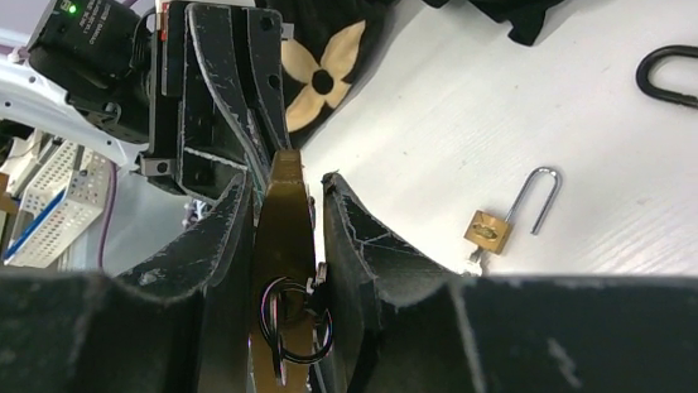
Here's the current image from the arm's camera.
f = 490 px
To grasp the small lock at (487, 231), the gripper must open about 3.1 cm.
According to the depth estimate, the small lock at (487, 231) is 38.8 cm from the camera.
